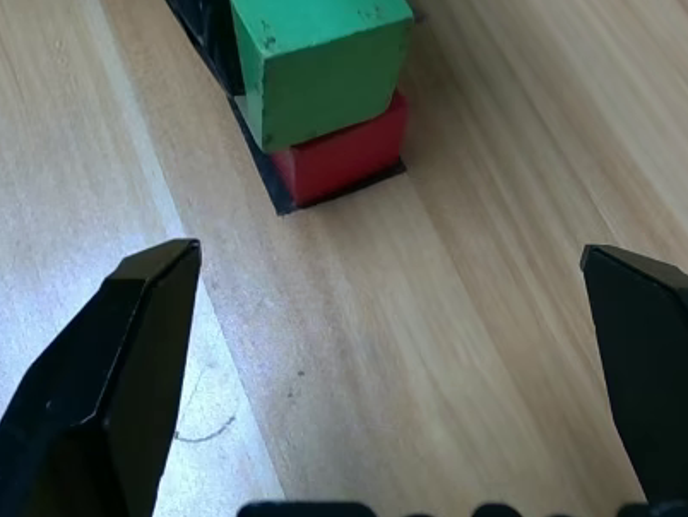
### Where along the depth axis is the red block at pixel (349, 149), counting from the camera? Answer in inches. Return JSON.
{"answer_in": 8.5}

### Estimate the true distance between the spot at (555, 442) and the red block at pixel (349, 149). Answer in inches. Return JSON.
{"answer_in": 4.4}

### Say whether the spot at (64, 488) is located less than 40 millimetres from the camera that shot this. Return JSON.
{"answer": false}

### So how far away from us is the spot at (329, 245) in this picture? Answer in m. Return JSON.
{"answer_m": 0.234}

